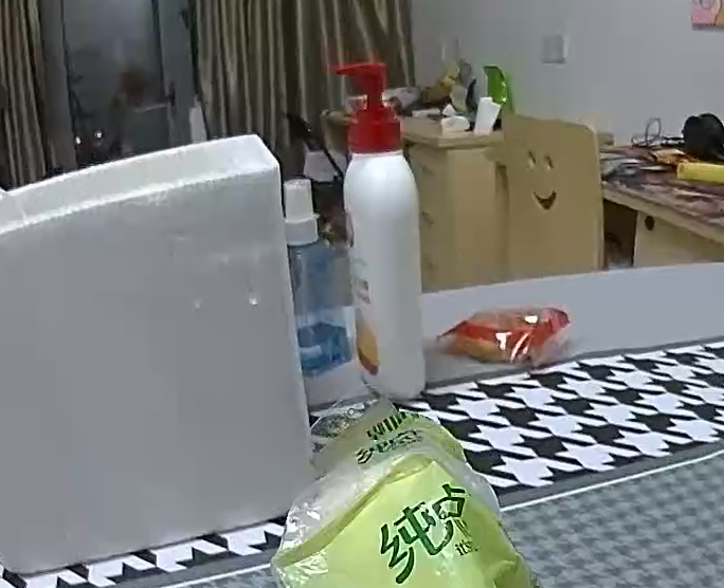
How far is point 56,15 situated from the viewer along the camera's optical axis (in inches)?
132.81

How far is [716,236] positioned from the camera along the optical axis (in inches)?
32.38

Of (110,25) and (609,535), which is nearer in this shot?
(609,535)

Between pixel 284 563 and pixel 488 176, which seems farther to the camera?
pixel 488 176

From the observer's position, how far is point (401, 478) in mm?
102

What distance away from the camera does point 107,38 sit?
3528 mm

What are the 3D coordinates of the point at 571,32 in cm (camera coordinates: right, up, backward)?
(68.2, 97.4, -212.5)

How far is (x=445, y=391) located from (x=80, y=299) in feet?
0.777

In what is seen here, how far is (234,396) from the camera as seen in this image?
0.893 ft

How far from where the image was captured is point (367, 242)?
1.211 feet

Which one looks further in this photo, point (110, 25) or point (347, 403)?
point (110, 25)

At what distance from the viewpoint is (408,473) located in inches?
4.04

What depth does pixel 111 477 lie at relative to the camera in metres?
0.270

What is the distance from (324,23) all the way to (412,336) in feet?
12.017

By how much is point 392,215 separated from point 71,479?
8.37 inches

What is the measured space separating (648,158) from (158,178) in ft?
4.067

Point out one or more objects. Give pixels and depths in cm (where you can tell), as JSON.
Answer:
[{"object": "white foam box", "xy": [103, 346], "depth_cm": 25.1}, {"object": "small blue bottle", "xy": [309, 304]}, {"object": "red-capped pump bottle", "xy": [383, 261], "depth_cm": 36.9}, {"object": "orange snack packet", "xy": [505, 330], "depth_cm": 43.0}]

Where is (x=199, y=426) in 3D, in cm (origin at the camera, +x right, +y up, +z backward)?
(-7.1, -5.4, -27.3)
